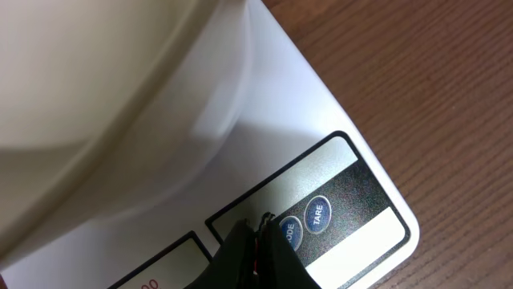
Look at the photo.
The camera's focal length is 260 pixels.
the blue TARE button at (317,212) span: 15 mm
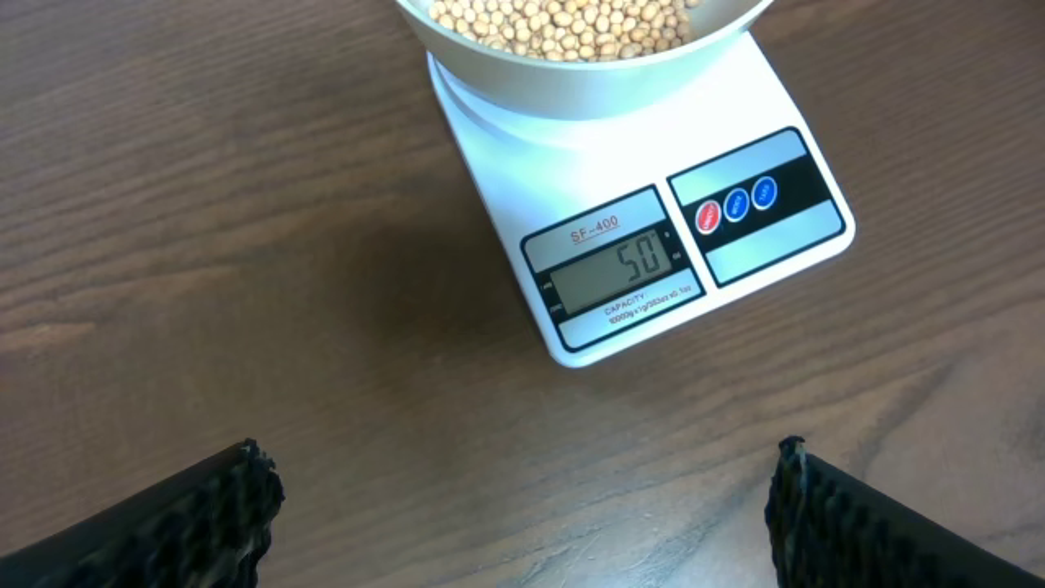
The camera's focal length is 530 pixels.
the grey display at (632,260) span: 51 mm
